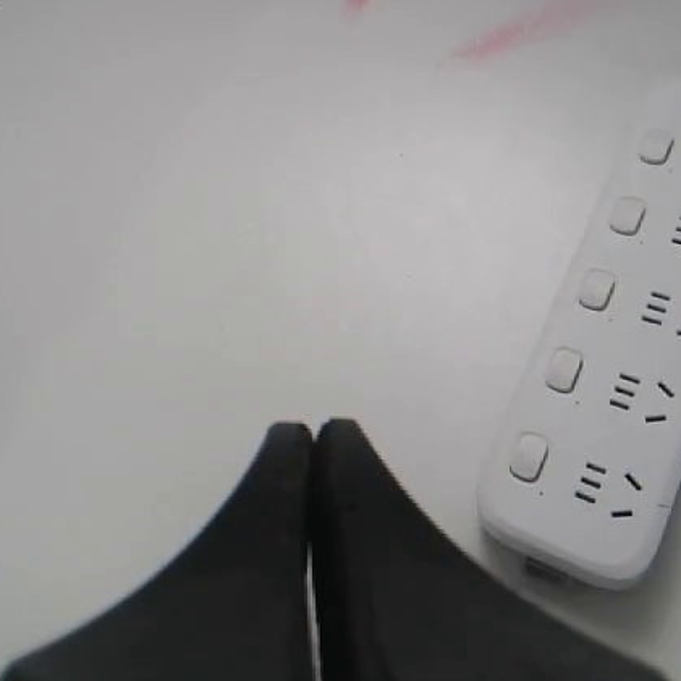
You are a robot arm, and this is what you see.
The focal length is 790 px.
(1) how far left or right do the fingers have to go to be in line with the power strip @ <644, 327>
(in millimeters)
Solution: right 144 mm
(2) Moving forward 300 mm along where it's aimed, does the hand stay short of the power strip @ <644, 327>?
Solution: nope
